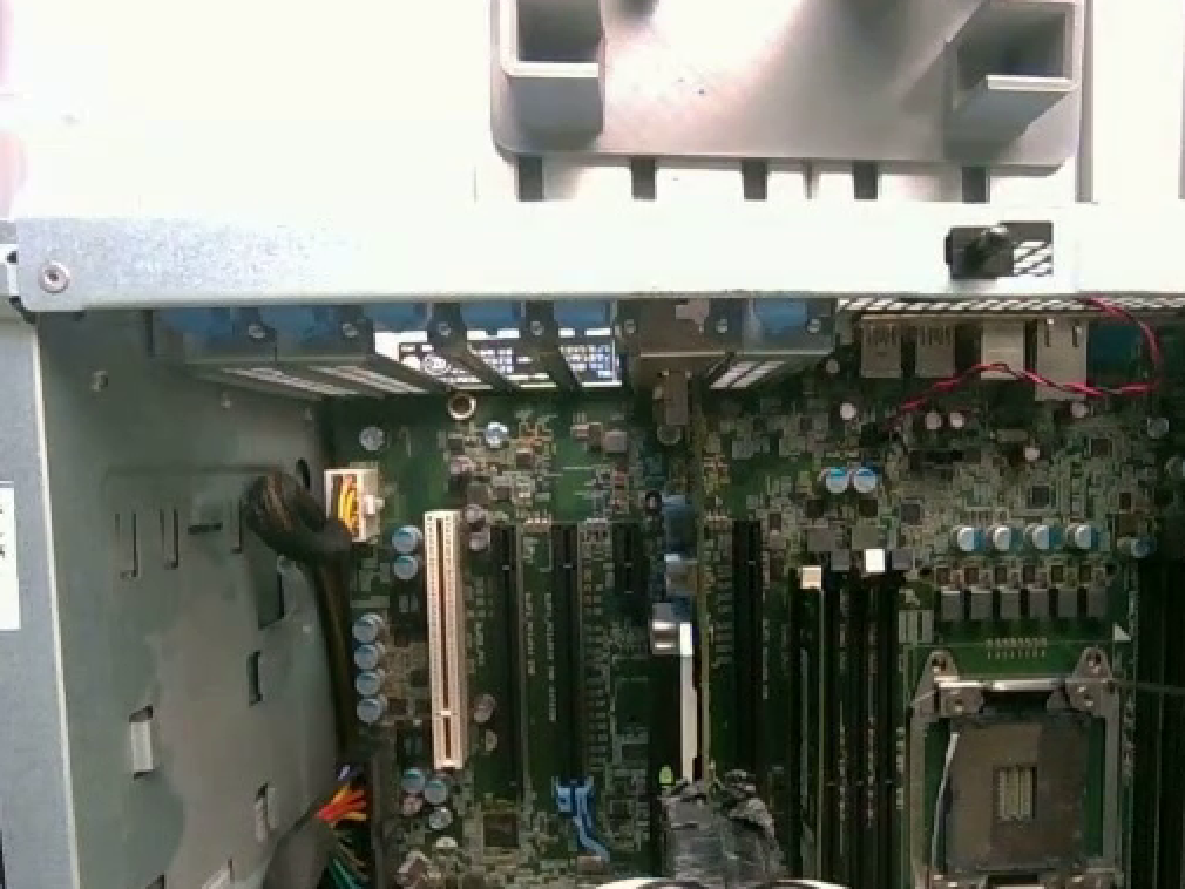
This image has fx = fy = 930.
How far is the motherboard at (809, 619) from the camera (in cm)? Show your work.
Actual span ~ 27.8 cm
Endpoints: (355, 619), (1143, 619)
Apparent span = 1143 - 355 = 788 px
Distance = focal length * actual span / apparent span = 930 * 27.8 / 788 = 32.8 cm
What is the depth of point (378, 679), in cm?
31.5
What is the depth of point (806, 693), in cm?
32.2
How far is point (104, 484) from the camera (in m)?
0.189
